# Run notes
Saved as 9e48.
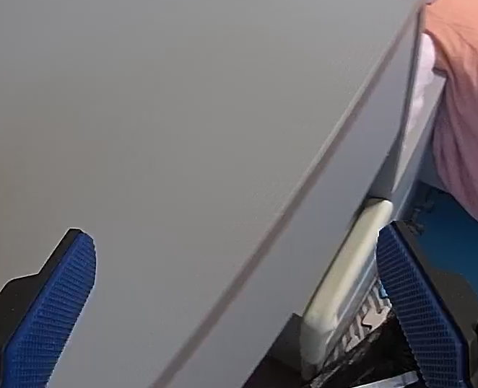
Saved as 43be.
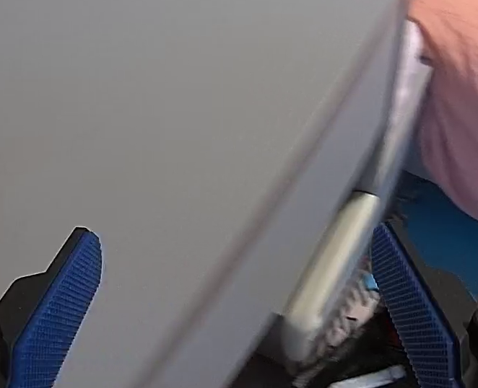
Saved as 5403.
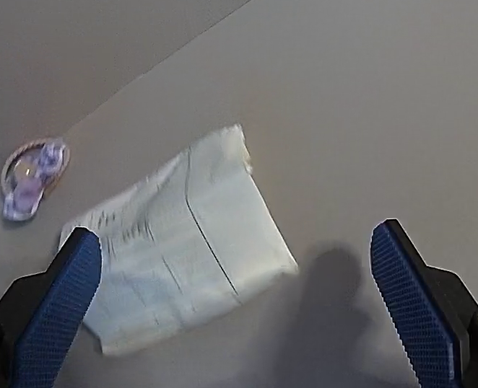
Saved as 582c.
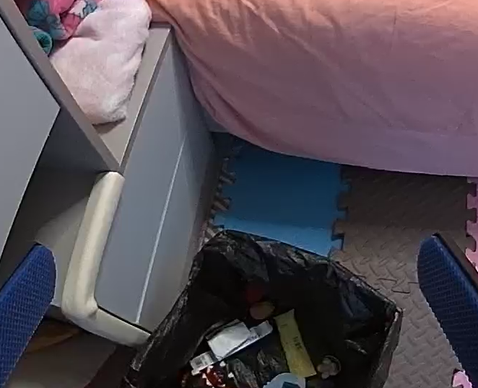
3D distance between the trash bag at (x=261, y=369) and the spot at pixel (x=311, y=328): 12 cm
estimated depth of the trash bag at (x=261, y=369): 79 cm
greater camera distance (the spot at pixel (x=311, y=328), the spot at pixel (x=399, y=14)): the spot at pixel (x=311, y=328)
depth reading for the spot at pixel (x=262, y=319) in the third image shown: 13 cm
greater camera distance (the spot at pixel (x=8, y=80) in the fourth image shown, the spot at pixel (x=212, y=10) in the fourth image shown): the spot at pixel (x=212, y=10) in the fourth image shown
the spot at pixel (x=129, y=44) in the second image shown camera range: 26 cm
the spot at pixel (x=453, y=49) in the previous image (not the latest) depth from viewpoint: 15 cm
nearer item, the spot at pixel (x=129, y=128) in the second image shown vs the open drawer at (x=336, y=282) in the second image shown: the spot at pixel (x=129, y=128) in the second image shown
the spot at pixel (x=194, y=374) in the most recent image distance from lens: 78 cm
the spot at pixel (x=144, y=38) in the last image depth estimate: 62 cm
